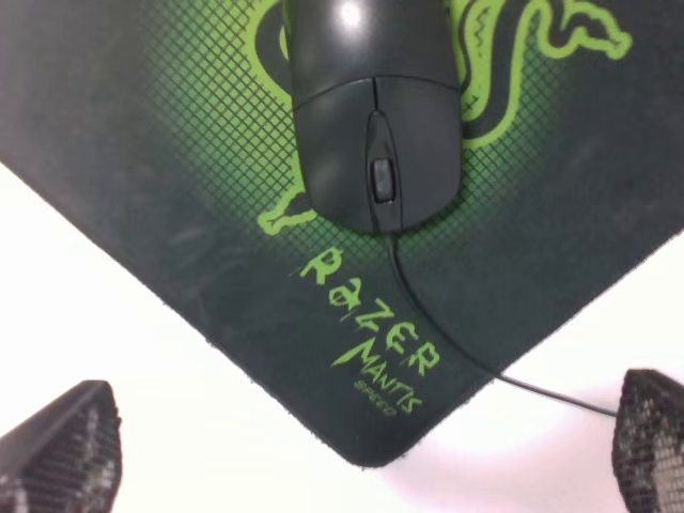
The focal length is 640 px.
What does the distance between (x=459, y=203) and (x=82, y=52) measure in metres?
0.155

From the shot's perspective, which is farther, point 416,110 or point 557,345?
point 557,345

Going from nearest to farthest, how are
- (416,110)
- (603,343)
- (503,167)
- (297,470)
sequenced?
(416,110)
(503,167)
(603,343)
(297,470)

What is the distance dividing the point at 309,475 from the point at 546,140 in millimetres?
182

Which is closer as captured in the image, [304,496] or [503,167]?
[503,167]

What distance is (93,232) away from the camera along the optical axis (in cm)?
26.6

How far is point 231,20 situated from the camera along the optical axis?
239 millimetres

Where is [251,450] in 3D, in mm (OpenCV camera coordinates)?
(-41, 88, 300)

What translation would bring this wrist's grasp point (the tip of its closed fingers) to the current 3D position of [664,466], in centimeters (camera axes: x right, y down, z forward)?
(4.7, 0.2, -1.6)

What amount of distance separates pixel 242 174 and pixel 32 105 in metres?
0.083

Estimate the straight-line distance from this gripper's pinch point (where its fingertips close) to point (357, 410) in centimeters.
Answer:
17.6

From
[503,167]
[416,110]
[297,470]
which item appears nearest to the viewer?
[416,110]

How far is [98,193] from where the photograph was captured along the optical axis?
260 millimetres

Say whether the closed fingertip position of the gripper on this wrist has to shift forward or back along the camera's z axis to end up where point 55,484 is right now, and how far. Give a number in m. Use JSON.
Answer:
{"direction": "back", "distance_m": 0.024}

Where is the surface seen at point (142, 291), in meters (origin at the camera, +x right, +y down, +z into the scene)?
(-0.084, 0.013, 0.275)

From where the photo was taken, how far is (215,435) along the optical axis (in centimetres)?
29.8

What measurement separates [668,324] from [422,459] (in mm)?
123

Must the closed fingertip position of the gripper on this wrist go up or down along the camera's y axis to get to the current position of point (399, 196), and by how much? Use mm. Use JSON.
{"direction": "up", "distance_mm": 54}

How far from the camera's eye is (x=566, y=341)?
0.281 meters

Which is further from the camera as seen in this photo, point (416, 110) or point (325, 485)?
point (325, 485)

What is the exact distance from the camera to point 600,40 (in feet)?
0.791

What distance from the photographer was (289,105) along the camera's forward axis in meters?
0.249

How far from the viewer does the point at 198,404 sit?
0.961 ft

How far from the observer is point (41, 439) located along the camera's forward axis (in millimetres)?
94

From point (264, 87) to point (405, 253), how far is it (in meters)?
0.087

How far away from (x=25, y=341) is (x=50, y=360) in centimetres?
1.4

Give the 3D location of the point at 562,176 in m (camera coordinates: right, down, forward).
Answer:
(0.089, -0.033, 0.258)
